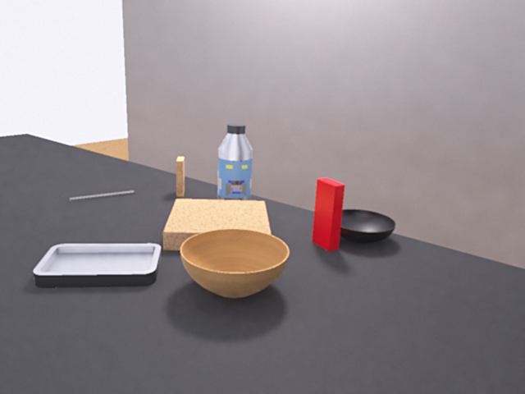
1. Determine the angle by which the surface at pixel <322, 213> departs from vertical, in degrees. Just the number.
0
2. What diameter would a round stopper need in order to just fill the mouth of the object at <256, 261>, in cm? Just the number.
11.0
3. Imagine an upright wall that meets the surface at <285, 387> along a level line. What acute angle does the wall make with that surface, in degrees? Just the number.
90
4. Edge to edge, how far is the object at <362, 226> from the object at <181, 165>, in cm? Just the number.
26.5
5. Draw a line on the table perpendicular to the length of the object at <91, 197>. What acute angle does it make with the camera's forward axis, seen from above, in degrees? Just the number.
32
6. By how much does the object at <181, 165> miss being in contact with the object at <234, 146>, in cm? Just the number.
6.1
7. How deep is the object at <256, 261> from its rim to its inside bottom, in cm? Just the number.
4.0
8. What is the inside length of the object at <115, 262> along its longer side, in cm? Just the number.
11.2
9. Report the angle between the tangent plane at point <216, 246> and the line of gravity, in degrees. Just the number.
30
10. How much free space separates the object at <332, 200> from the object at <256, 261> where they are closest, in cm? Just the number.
9.9
